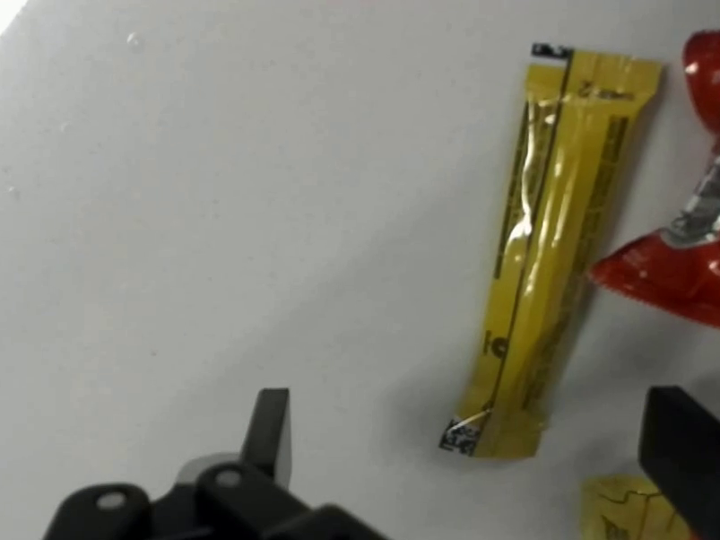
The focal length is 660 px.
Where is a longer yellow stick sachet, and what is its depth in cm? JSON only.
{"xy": [591, 88], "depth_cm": 15.1}
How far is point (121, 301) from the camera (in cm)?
20.3
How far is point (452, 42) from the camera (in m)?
0.158
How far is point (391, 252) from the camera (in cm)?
18.0
